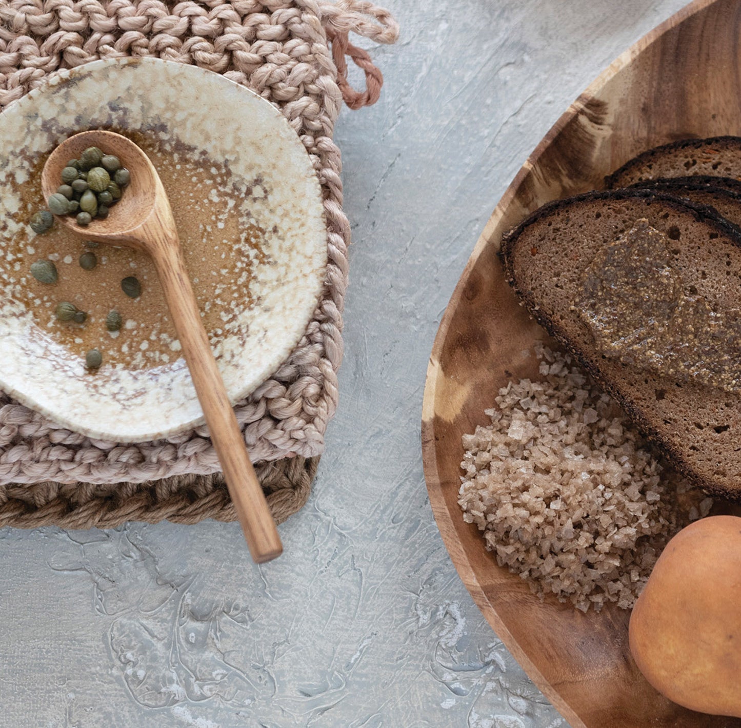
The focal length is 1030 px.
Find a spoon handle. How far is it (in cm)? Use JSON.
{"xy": [215, 405], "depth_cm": 33.8}
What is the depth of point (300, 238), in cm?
35.6
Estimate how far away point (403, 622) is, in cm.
40.1
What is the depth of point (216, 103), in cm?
35.2
